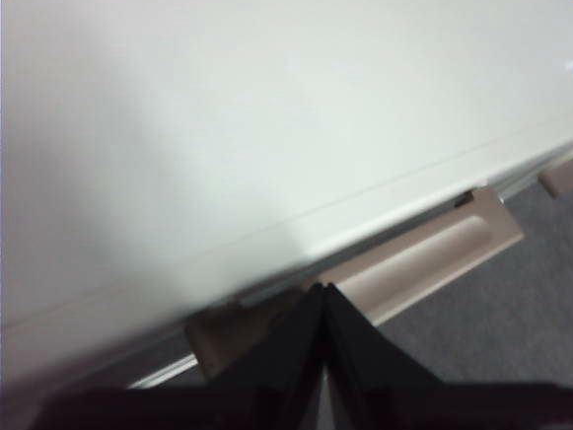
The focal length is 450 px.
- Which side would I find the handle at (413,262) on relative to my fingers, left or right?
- Right
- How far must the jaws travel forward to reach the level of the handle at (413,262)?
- Approximately 3.8 centimetres
